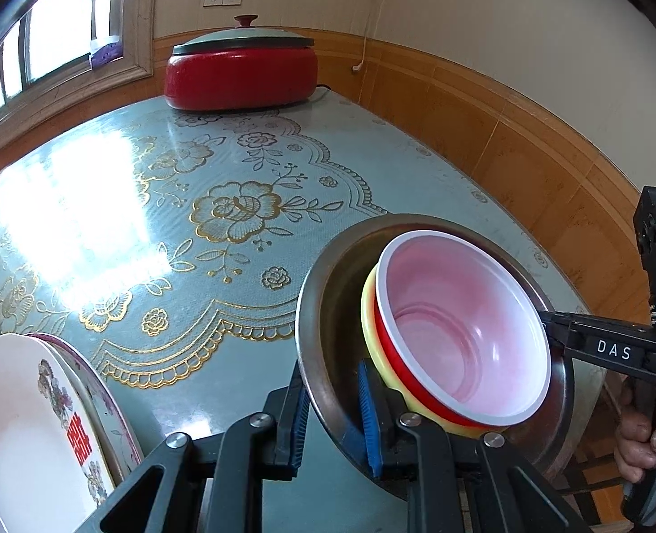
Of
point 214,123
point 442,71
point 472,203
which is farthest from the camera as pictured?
point 442,71

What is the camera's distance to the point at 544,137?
68.1 centimetres

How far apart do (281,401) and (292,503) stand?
0.081 m

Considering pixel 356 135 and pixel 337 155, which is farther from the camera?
pixel 356 135

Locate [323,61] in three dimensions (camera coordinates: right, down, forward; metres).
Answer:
(-0.032, -1.136, 1.208)

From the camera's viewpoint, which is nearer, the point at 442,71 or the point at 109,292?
the point at 109,292

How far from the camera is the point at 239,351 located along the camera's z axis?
16.1 cm

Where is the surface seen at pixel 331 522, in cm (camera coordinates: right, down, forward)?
(0.1, 13.6, 10.0)

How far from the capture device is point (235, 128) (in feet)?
1.250

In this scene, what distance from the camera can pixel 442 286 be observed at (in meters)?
0.170

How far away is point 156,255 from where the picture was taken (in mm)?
199

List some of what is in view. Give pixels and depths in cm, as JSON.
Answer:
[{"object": "steel basin", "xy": [326, 322], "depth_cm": 12.5}]

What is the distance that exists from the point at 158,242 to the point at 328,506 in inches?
9.27

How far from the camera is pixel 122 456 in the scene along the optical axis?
0.074 meters

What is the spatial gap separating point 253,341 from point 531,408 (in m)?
0.163

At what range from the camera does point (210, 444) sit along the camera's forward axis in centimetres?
6.5

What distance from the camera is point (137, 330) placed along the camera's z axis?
0.507ft

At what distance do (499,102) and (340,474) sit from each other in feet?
3.986
